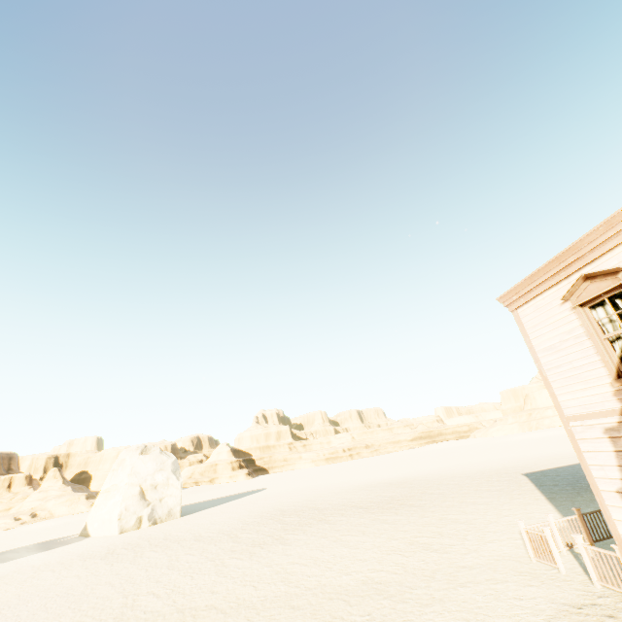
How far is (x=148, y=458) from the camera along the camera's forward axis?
3148cm

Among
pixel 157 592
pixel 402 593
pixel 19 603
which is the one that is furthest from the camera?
pixel 19 603

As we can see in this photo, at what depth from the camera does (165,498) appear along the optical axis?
30.1 metres

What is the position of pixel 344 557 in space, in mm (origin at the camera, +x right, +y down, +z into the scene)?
(1283, 9426, 11898)

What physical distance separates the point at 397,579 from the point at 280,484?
147ft

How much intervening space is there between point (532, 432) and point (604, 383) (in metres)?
75.6

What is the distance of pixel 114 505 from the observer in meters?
27.5

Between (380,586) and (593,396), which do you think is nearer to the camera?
(593,396)

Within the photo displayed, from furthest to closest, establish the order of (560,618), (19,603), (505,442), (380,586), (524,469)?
1. (505,442)
2. (524,469)
3. (19,603)
4. (380,586)
5. (560,618)

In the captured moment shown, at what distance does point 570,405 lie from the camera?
24.3ft

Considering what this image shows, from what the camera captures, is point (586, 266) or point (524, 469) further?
point (524, 469)

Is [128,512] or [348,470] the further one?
[348,470]

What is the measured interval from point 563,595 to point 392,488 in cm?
2179

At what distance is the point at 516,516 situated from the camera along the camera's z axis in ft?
44.4

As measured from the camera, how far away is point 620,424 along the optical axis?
6398mm

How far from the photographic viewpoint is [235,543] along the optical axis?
16594 millimetres

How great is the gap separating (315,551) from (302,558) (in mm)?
824

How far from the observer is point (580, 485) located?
56.6 ft

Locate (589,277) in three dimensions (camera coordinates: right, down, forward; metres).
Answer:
(6.02, -0.72, 6.72)

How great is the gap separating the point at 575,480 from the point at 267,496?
96.6 ft

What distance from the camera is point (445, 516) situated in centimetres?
1535

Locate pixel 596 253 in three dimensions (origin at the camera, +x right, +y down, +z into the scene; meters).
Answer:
(5.97, -1.21, 6.51)

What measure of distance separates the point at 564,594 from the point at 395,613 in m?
3.91
